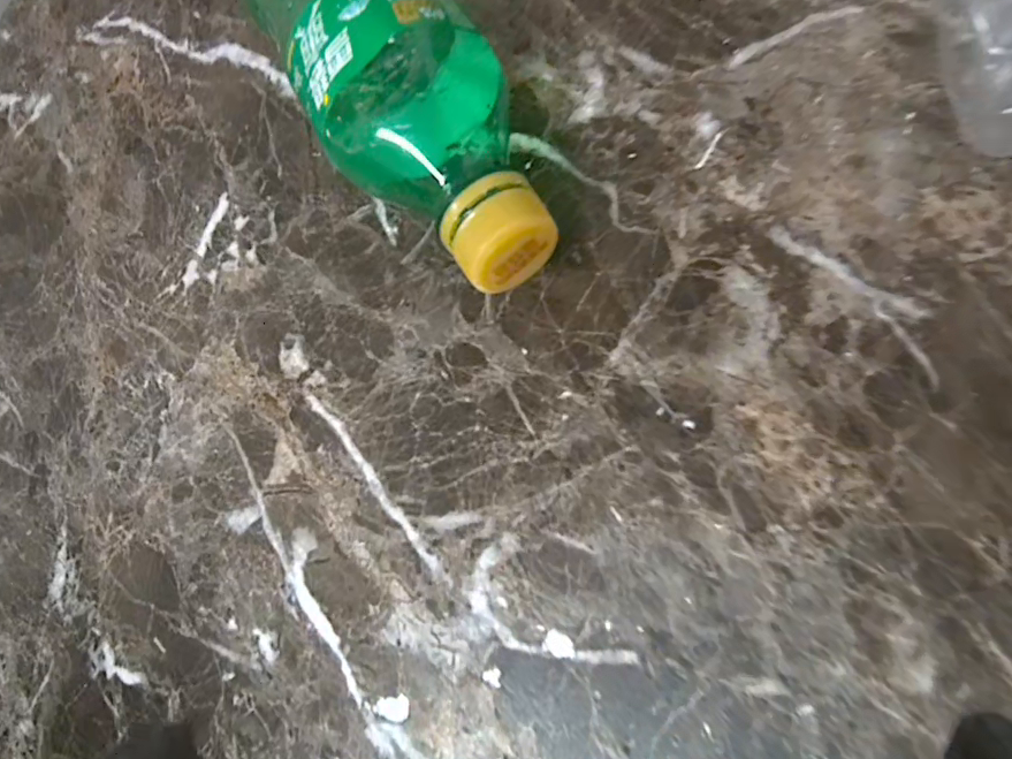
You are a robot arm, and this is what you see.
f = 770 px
**Placing ten identical items end to end, which would make the longer row: ten of the yellow cap at x=501, y=232 or the bottle at x=394, y=69?**
the bottle

**Which word should not go in the gap of 'in real life, the bottle at x=394, y=69 is ___ than the yellow cap at x=501, y=232', bigger or smaller?**
smaller

